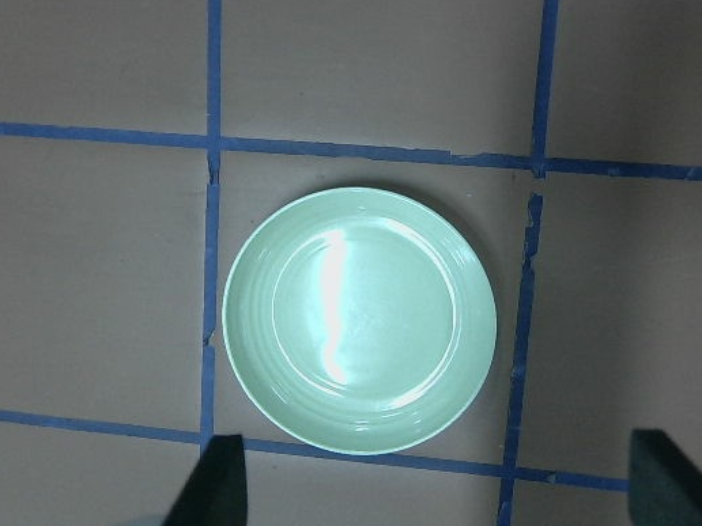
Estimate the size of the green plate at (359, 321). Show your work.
Actual size ~ 20.6 cm
Edge pixels: (262, 224), (455, 417)
Size in the image = sqrt((455 - 262)**2 + (417 - 224)**2) = 273 px
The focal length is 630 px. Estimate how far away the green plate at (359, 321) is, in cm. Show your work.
Distance = focal length * actual size / size in the image = 630 * 20.6 / 273 = 47.5 cm
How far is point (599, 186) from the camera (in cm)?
45.5
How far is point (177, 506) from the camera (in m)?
0.117
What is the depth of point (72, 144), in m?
0.489
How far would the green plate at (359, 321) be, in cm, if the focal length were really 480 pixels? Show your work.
Distance = focal length * actual size / size in the image = 480 * 20.6 / 273 = 36.2 cm
